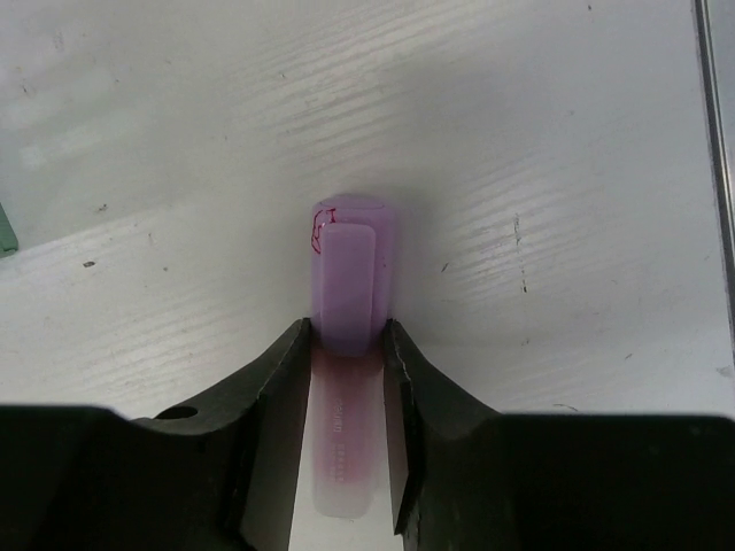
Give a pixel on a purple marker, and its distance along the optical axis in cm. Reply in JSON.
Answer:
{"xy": [350, 258], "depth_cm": 12.6}

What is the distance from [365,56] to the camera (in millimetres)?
120

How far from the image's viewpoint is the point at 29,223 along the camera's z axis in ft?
0.490

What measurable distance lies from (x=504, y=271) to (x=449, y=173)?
34 millimetres

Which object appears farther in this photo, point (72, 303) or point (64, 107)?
point (72, 303)

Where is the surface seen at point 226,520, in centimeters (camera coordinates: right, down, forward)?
(-2.0, 3.5, 6.5)

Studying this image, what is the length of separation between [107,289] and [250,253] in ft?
0.182

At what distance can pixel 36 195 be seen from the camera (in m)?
0.145

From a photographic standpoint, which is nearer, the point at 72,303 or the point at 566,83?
the point at 566,83

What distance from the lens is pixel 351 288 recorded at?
12.8 cm

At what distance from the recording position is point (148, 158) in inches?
5.39

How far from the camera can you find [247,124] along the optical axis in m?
0.130

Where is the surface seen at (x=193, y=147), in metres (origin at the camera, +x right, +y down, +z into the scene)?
(-0.052, -0.040, 0.134)

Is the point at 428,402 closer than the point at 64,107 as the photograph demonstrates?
Yes

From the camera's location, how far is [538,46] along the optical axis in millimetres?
115

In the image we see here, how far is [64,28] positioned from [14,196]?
5.7cm

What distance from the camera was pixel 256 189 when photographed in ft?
0.449

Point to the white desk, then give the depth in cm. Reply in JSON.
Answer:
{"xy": [517, 138], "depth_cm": 12.4}

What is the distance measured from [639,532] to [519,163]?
111mm
